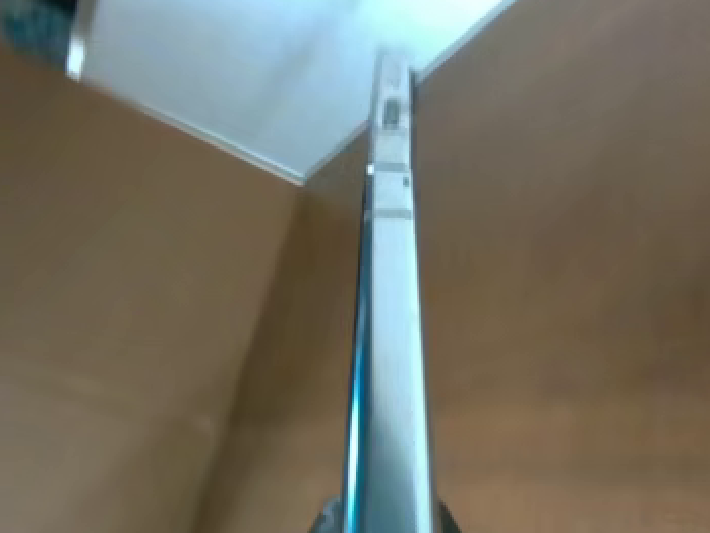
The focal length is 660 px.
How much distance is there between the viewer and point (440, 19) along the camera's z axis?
71.0cm

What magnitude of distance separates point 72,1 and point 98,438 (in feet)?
1.930

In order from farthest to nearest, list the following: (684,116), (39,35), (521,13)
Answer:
(39,35) > (521,13) > (684,116)

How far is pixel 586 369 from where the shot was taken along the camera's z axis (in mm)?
361

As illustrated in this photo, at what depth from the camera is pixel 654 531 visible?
284 mm

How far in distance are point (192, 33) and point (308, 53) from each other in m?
0.152

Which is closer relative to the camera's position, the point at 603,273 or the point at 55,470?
the point at 603,273

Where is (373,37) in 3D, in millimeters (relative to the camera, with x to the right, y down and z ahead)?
(23, -261, 764)

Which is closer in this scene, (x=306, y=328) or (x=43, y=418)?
(x=306, y=328)

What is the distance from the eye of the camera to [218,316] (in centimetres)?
98.1

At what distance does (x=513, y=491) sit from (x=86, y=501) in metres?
0.664

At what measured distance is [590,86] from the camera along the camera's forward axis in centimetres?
47.2

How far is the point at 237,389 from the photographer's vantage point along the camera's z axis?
0.939m

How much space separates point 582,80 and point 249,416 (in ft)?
1.888

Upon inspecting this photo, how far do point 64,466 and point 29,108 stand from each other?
487 millimetres

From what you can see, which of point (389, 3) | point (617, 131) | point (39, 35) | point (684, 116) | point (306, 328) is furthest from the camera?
point (39, 35)

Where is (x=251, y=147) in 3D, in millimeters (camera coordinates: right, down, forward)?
(-158, -184, 1048)

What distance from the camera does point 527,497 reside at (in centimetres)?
36.1

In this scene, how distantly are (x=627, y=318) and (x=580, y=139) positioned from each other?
160mm

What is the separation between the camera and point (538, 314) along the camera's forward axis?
420 mm

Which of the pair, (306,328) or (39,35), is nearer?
(306,328)

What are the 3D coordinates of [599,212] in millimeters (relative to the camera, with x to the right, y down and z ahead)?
(155, -34, 408)

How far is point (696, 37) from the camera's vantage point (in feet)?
1.292
